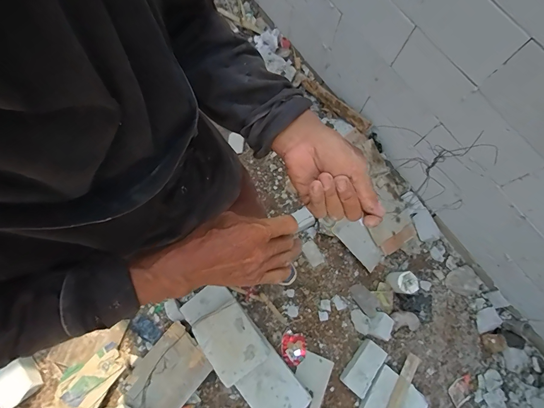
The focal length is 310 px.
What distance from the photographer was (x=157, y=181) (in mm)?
302

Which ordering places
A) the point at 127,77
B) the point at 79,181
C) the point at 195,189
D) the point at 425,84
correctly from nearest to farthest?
the point at 127,77 → the point at 79,181 → the point at 195,189 → the point at 425,84

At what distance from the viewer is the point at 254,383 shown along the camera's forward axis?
1172 mm

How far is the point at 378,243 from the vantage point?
4.520 ft

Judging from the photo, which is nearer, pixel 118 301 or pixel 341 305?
pixel 118 301

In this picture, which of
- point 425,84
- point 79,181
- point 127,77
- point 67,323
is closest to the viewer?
point 127,77

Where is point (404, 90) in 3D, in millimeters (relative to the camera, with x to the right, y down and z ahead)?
(499, -430, 1187)

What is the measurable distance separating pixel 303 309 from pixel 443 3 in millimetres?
1160

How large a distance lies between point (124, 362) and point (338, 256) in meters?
0.953

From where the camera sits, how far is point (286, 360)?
1255mm

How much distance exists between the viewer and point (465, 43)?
3.003ft

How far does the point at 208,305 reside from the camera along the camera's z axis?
1238 millimetres

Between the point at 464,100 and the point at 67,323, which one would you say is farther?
the point at 464,100

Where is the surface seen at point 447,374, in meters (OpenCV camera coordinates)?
(0.722, 0.701, 1.292)

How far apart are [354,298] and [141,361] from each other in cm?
88.9

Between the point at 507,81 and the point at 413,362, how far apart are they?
1022 mm

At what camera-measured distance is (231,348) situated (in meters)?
1.140

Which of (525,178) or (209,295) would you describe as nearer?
(525,178)

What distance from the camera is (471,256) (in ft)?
4.589

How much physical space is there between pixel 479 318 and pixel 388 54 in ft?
3.846

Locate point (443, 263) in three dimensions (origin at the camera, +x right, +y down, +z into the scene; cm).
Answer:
(78.7, 27.4, 144.3)

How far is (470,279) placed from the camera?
4.635 ft

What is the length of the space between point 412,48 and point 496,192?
1.915 ft
